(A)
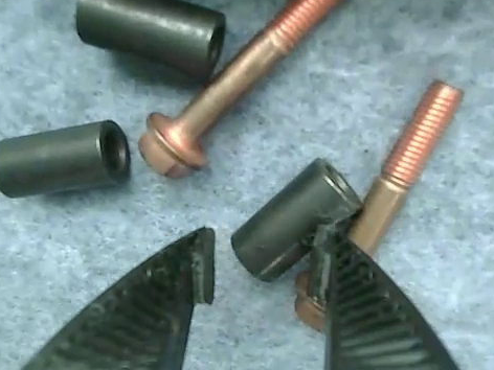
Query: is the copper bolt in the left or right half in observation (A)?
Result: right
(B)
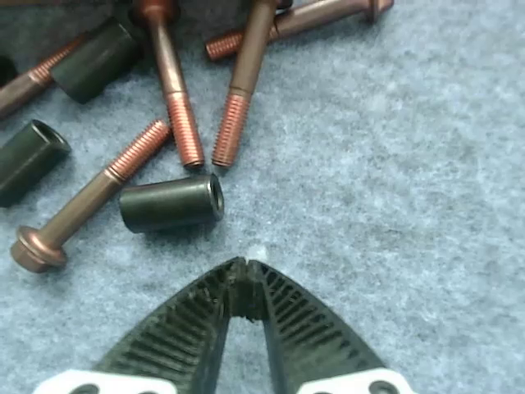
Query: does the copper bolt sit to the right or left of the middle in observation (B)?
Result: left
